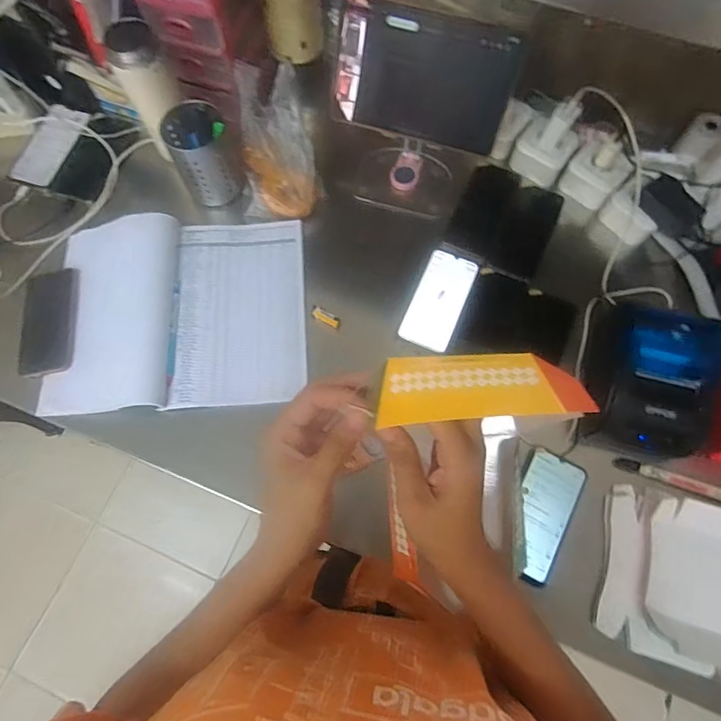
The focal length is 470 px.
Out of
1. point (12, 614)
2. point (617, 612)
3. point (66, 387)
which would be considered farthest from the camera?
point (12, 614)

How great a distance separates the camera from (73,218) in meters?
0.75

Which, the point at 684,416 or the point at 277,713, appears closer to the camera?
the point at 277,713

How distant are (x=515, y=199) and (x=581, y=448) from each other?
1.369 ft

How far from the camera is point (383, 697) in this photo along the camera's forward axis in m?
0.26

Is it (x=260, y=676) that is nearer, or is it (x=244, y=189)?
(x=260, y=676)

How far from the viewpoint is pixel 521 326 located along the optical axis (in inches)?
27.63

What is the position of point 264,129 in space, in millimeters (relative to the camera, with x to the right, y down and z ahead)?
(-141, -337, 689)

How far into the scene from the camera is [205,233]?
0.75 metres

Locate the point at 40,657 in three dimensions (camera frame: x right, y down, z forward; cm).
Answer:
(-80.7, 74.8, 118.8)

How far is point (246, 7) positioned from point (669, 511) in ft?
3.10

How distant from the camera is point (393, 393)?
11.31 inches

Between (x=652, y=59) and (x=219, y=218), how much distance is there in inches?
29.24

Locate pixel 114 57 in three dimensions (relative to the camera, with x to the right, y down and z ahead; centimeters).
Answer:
(-33.8, -41.6, 64.7)

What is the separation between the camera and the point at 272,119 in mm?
686

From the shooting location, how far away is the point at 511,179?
0.78m

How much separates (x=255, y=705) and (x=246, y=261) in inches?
24.04

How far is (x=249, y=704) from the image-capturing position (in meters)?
0.24

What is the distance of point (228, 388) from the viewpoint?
2.171ft

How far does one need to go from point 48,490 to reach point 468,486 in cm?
142.7

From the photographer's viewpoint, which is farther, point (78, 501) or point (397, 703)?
point (78, 501)

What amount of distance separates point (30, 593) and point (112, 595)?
21.1cm

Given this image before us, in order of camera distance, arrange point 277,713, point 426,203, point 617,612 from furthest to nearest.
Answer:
1. point 426,203
2. point 617,612
3. point 277,713
